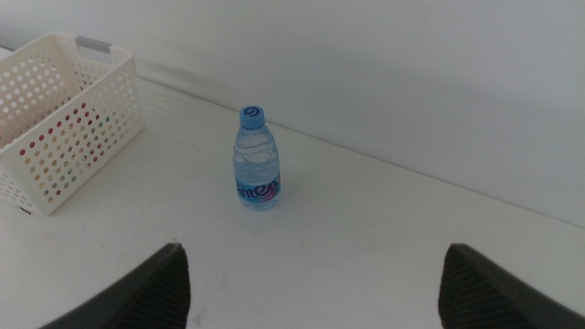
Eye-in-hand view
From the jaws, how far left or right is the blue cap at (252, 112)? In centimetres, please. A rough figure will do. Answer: 6 cm left
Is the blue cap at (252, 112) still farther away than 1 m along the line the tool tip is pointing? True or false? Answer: False
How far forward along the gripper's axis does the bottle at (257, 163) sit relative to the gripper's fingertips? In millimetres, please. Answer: 421 mm
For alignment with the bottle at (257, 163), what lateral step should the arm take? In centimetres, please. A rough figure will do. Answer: 5 cm left
